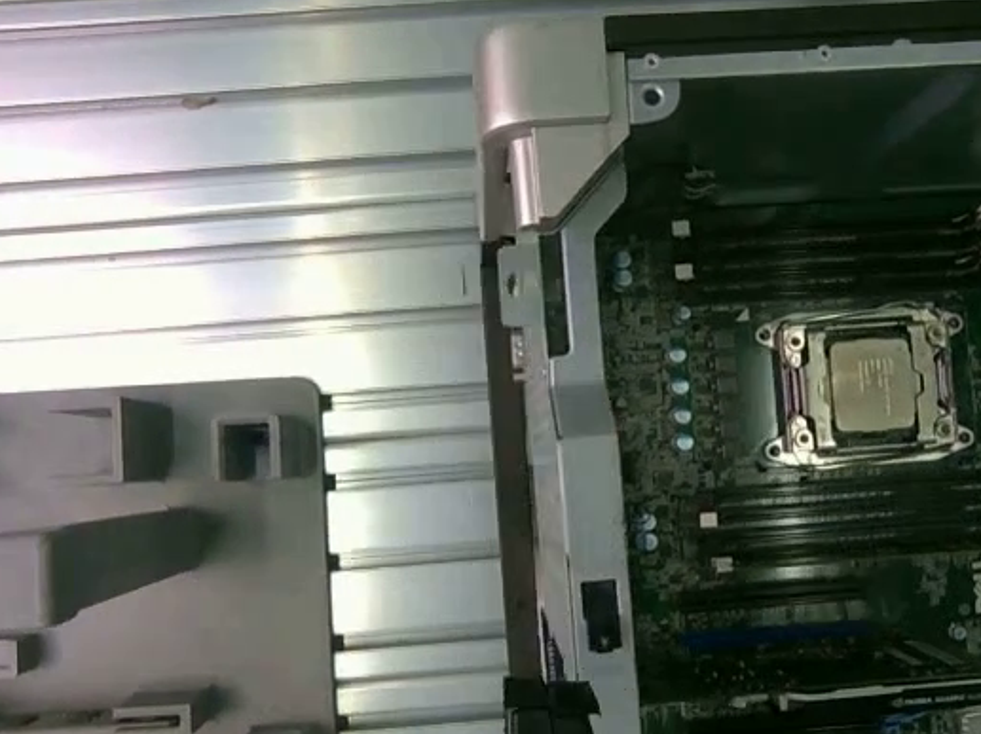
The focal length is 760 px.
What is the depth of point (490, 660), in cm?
37.2
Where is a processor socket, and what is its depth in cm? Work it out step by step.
Location: (864, 376)
Opposite edges: (778, 392), (950, 380)
Span in pixels = √((950 - 778)² + (392 - 380)²) = 172 px
Physical span ≈ 8.4 cm
Distance = focal length × physical span / span in pixels = 760 × 8.4 / 172 = 37.1 cm
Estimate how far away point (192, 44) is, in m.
0.38
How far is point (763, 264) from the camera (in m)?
0.36
